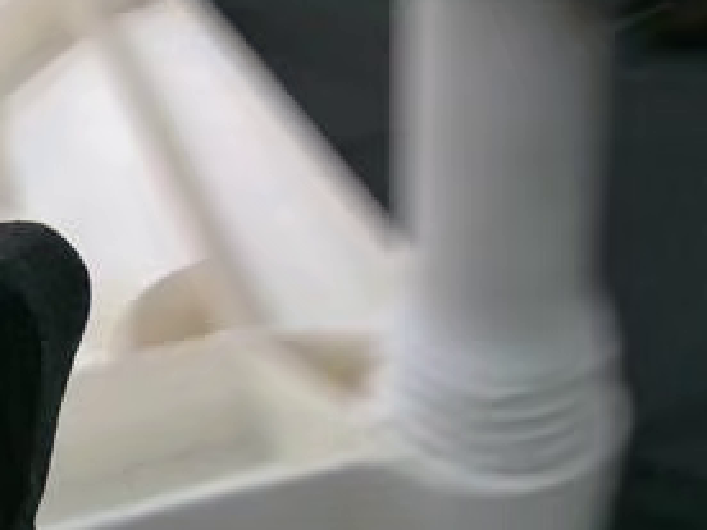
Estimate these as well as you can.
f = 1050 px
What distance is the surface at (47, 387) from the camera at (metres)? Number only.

0.090

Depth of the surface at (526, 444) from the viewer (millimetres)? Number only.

208

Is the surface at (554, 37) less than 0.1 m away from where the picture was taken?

no

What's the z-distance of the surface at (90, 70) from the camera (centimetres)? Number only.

47.0

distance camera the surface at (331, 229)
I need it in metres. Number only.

0.317

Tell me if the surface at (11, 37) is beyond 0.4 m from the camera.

yes

